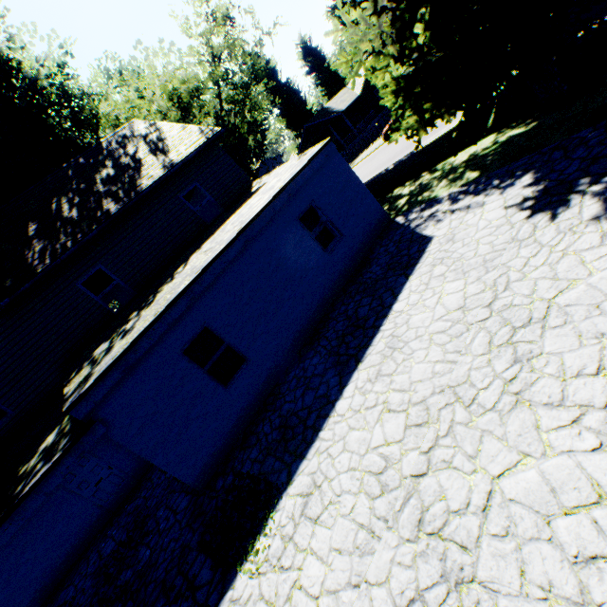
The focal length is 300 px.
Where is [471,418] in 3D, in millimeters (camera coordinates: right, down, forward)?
(2071, 1418, 3734)

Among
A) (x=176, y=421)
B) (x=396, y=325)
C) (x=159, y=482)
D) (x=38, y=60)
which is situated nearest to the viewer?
(x=396, y=325)

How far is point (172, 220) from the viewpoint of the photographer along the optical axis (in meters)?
12.1

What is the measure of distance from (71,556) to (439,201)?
15920 mm

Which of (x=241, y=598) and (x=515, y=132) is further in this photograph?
(x=515, y=132)

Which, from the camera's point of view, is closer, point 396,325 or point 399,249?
point 396,325

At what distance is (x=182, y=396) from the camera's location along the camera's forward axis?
712 centimetres

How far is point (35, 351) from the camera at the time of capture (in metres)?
9.73

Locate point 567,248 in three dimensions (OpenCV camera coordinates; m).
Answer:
(3.91, -0.81, 4.49)

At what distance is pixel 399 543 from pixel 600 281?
156 inches

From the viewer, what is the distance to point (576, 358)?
11.0ft

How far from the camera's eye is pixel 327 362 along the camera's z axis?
280 inches

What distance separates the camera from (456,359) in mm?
4516

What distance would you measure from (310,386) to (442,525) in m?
4.00

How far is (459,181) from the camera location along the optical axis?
8.99 m

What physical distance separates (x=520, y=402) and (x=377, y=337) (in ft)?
10.1

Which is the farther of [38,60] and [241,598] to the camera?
[38,60]

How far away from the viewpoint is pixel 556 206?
5.30 m

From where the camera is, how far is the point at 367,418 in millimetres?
4973

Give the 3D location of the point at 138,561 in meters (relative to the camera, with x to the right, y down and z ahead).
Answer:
(-3.77, 5.91, 6.95)

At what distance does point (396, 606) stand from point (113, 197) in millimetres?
13896

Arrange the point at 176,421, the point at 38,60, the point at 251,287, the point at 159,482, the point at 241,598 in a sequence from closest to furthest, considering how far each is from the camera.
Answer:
the point at 241,598
the point at 176,421
the point at 251,287
the point at 159,482
the point at 38,60

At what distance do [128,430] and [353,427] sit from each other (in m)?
4.88
